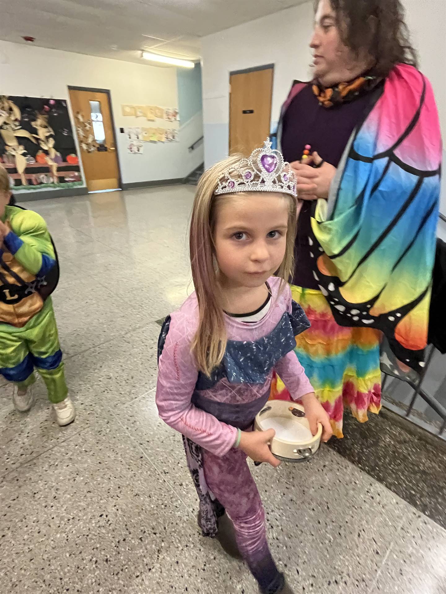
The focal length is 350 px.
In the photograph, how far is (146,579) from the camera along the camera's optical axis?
103cm

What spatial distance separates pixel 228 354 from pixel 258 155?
375 millimetres

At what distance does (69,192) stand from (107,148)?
1.32 meters

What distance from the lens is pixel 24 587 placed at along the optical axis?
1009 millimetres

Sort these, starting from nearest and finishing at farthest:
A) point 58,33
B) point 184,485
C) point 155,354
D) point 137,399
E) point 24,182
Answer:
point 184,485, point 137,399, point 155,354, point 58,33, point 24,182

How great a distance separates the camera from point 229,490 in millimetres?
850

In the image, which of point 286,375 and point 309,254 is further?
point 309,254

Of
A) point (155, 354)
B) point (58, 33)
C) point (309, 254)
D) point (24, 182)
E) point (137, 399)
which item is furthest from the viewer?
point (24, 182)

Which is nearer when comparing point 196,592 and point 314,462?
point 196,592

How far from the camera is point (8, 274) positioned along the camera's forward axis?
1236 millimetres

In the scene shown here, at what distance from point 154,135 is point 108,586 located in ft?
27.6

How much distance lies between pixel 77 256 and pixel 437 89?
3586 mm

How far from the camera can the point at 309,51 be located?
14.0 feet

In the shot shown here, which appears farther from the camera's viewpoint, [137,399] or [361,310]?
[137,399]

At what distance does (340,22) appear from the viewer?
869 mm

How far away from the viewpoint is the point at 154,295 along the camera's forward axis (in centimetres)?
271

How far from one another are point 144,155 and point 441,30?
20.9ft

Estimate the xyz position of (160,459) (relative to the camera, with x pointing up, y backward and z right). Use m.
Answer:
(-0.65, -1.39, -0.25)

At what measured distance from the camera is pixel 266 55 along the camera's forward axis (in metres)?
4.77

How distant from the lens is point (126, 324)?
7.53 ft

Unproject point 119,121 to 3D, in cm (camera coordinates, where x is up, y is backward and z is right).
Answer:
(377, -740, -223)

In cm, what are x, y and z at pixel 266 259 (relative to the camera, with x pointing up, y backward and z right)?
(6, -57, 7)

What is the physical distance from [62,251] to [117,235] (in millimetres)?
766
